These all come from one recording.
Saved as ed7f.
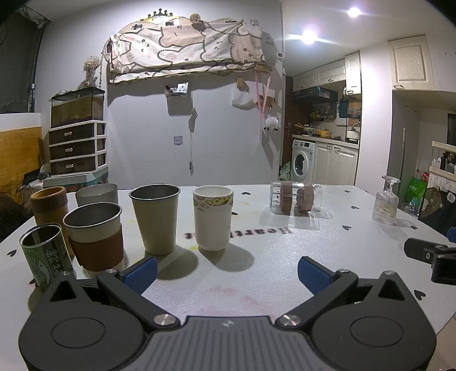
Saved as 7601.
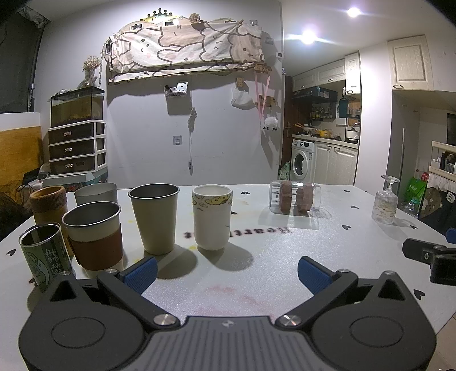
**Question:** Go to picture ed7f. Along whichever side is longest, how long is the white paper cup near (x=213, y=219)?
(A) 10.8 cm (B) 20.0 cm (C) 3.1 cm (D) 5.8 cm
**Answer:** (A)

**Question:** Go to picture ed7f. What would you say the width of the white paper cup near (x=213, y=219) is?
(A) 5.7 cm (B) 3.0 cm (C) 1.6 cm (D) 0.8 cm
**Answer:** (A)

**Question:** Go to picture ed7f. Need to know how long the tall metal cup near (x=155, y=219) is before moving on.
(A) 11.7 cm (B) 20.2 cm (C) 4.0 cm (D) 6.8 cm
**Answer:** (A)

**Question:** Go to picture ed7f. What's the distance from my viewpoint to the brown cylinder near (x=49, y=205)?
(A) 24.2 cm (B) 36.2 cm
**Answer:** (A)

